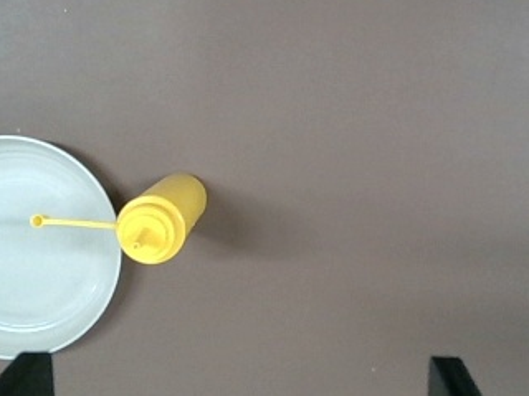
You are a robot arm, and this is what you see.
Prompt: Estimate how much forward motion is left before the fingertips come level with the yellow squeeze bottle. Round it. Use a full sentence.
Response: For the fingertips to be even with the yellow squeeze bottle, the arm must advance 27 cm.

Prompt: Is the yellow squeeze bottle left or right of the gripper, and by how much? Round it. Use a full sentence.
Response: The lateral offset of the yellow squeeze bottle from the gripper fingertips is 8 cm left.

